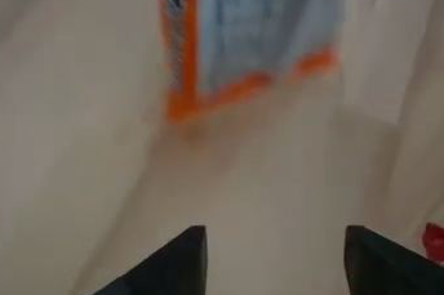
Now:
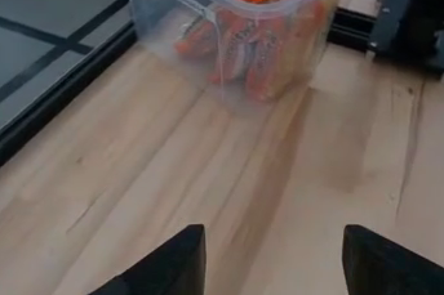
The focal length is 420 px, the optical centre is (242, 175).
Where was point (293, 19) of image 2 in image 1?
out of view
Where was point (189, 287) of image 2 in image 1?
on the gripper
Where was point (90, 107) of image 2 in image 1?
out of view
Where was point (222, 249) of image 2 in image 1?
out of view
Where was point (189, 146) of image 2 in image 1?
out of view
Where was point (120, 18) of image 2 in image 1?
out of view
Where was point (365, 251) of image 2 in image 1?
on the gripper
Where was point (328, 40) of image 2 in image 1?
out of view
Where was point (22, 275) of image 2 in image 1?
out of view
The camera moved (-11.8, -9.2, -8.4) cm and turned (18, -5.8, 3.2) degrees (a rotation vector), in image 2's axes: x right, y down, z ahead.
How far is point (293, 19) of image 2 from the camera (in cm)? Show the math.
Match in image 1: out of view, so can't triangulate
Depth: about 42.2 cm
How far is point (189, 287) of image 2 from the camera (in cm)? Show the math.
Match in image 1: it moves with the camera, so can't triangulate
Depth: about 8.6 cm
